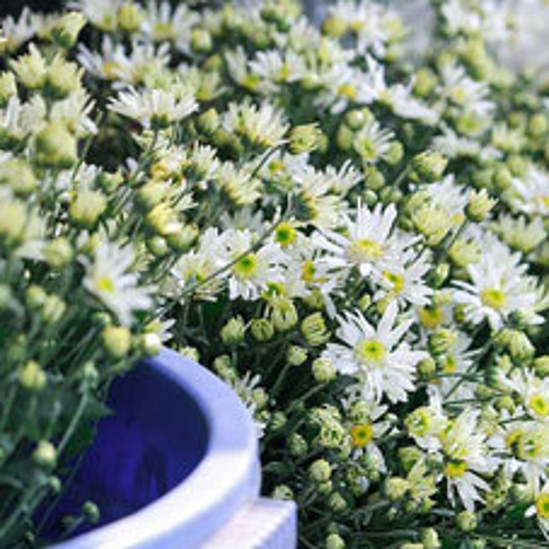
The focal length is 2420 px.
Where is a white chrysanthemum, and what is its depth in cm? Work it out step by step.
Pixel: (376, 354)
Edge pixels: (347, 313), (409, 393)
Size in the image = √((409 − 347)² + (393 − 313)²) = 101 px
Actual size ≈ 4.3 cm
Distance = focal length × actual size / size in the image = 2420 × 4.3 / 101 = 103.0 cm
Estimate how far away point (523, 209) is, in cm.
116.8
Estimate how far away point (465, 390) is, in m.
1.084
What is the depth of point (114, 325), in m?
0.886
